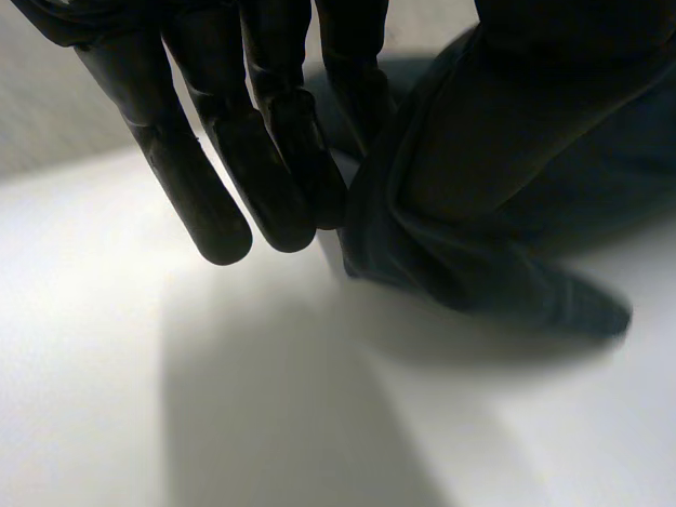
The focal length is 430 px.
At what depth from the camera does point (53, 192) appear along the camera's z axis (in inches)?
19.18

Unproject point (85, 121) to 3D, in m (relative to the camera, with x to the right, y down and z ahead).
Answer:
(-0.338, -0.178, 0.565)

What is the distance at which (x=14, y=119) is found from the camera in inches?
21.20

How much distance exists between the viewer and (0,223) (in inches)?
16.97

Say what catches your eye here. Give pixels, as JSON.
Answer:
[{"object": "shorts", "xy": [498, 276]}]

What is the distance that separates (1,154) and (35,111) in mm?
72

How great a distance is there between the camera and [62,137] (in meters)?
0.564

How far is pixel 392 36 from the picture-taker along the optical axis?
0.654 meters

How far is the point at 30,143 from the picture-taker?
555 millimetres

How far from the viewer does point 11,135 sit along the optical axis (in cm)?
54.5

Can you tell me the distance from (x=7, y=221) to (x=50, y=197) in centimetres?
5.7

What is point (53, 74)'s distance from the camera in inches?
20.98

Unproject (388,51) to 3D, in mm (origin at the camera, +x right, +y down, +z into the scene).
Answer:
(80, -316, 662)

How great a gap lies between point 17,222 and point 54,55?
0.782ft

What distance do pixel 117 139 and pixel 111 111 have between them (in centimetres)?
3.8
